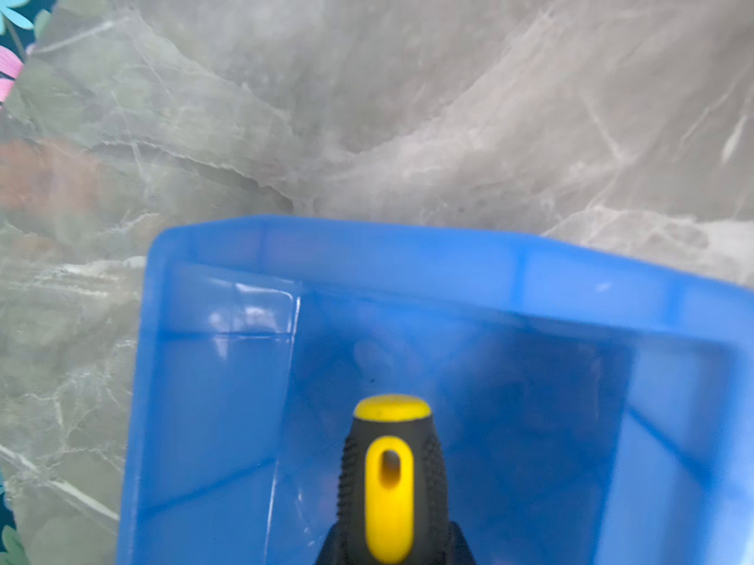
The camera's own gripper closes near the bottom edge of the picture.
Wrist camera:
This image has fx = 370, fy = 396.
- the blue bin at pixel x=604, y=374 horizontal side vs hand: Right.
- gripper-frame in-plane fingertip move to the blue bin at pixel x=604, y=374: 6.2 centimetres right; 2.7 centimetres up.
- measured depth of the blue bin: 11.1 centimetres.
